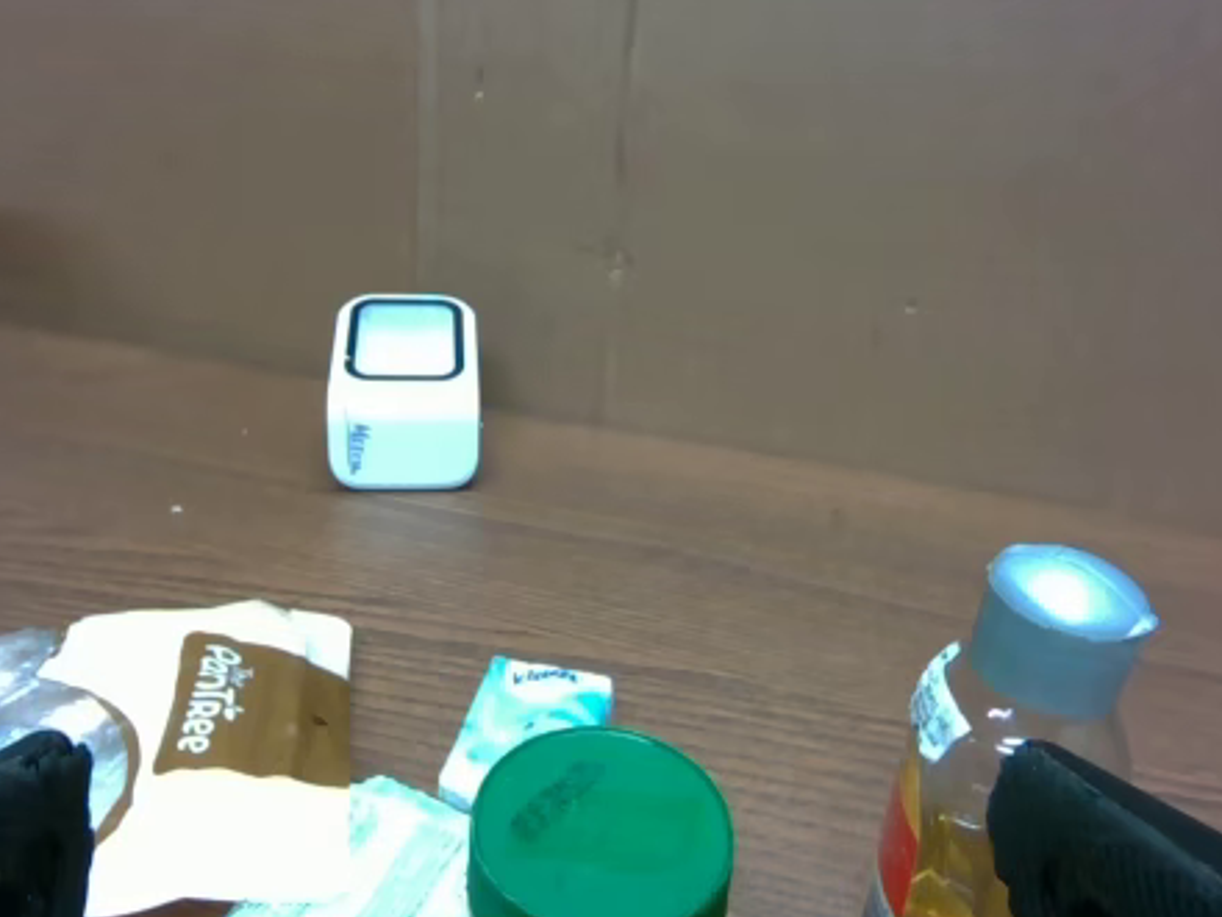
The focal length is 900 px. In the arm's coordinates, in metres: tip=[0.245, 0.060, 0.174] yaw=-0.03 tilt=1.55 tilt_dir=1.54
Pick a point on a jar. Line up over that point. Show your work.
Jar: at (601, 851)
Spot straight below the gripper: below the image
Error right in the image ≈ 0.015 m
Error up in the image ≈ 0.080 m
Image right, in the arm's axes = (cos(yaw), sin(yaw)) = (cos(-0.03), sin(-0.03)) = (1.000, -0.030)
Image up, in the arm's axes = (-sin(yaw), cos(yaw)) = (0.030, 1.000)
Move = error right × image right + error up × image up = 0.015 × (1.000, -0.030) + 0.080 × (0.030, 1.000) = (0.017, 0.080) m
New position = tip + move = (0.245, 0.060) + (0.017, 0.080) = (0.262, 0.140) m
Distance to move = √(0.017² + 0.080²) = 0.082 m
Lined up before moving (within 0.02 m)? 0.082 ≥ 0.02, so no
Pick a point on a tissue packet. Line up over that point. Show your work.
Tissue packet: at (537, 698)
Spot straight below the gripper: below the image
Error right in the image ≈ -0.003 m
Error up in the image ≈ 0.199 m
Image right, in the arm's axes = (cos(yaw), sin(yaw)) = (cos(-0.03), sin(-0.03)) = (1.000, -0.030)
Image up, in the arm's axes = (-sin(yaw), cos(yaw)) = (0.030, 1.000)
Move = error right × image right + error up × image up = -0.003 × (1.000, -0.030) + 0.199 × (0.030, 1.000) = (0.003, 0.199) m
New position = tip + move = (0.245, 0.060) + (0.003, 0.199) = (0.248, 0.259) m
Distance to move = √(0.003² + 0.199²) = 0.199 m
Lined up before moving (within 0.02 m)? 0.199 ≥ 0.02, so no
